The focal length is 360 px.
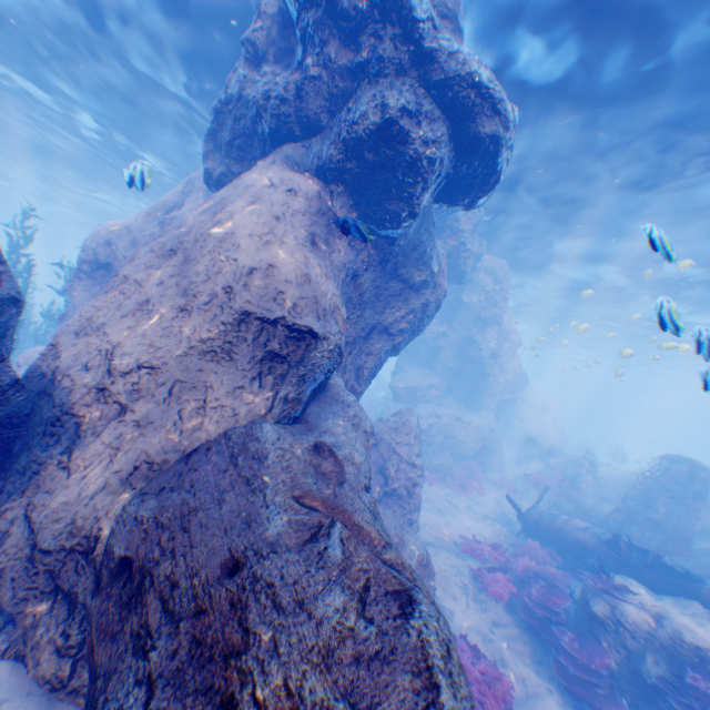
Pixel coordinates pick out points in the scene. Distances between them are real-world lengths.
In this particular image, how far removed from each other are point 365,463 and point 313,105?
6746mm

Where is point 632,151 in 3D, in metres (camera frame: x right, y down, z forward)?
(8.37, -6.13, 10.70)

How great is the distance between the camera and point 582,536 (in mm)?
12102

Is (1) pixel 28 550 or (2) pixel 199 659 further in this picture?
(1) pixel 28 550

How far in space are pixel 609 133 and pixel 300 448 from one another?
1239 cm

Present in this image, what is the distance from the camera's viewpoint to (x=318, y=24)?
632cm

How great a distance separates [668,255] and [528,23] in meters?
7.32

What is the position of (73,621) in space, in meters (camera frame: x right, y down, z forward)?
(-2.76, 2.62, 3.49)

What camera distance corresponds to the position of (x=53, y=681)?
341cm

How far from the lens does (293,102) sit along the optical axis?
6961 mm

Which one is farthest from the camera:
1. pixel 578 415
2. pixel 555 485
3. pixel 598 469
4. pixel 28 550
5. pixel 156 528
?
pixel 578 415

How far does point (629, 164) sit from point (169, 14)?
14.2 m

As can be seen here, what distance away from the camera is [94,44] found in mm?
11305

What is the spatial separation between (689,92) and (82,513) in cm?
1437

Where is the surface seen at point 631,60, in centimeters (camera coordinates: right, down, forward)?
(630, -670, 808)

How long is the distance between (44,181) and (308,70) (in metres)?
29.6

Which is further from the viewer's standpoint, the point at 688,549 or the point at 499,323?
the point at 499,323

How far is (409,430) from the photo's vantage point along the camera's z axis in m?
11.8

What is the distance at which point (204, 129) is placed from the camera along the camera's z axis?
14.6 m

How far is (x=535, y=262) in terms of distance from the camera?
20406 millimetres

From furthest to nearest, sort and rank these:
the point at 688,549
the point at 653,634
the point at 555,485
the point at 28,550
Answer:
the point at 555,485
the point at 688,549
the point at 653,634
the point at 28,550

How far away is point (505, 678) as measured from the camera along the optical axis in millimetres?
7242
